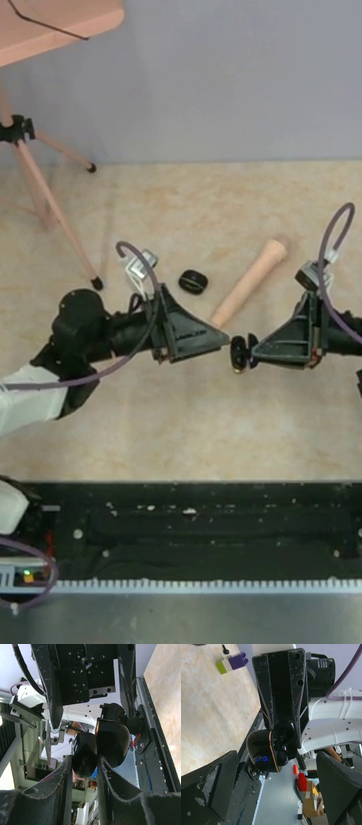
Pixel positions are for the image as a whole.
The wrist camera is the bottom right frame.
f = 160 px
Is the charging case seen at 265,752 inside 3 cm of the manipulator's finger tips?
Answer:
yes
